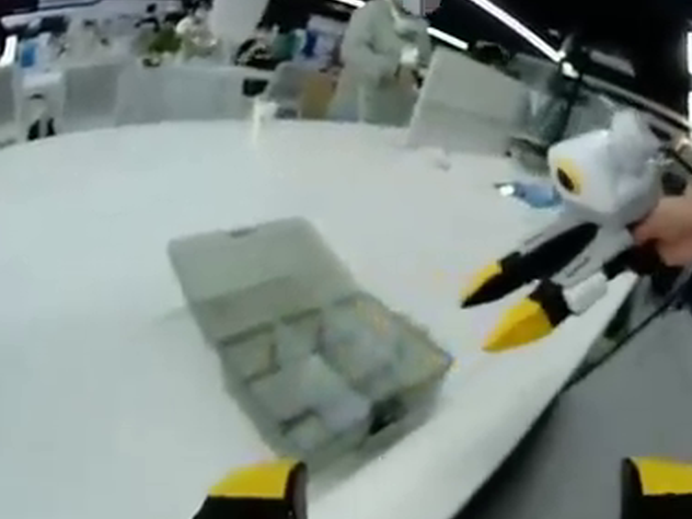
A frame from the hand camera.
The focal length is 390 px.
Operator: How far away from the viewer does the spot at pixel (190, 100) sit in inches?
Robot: Looks like 45.3in.
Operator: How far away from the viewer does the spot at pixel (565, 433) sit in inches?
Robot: Looks like 11.3in.
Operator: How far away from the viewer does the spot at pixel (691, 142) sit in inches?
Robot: Looks like 140.4in.
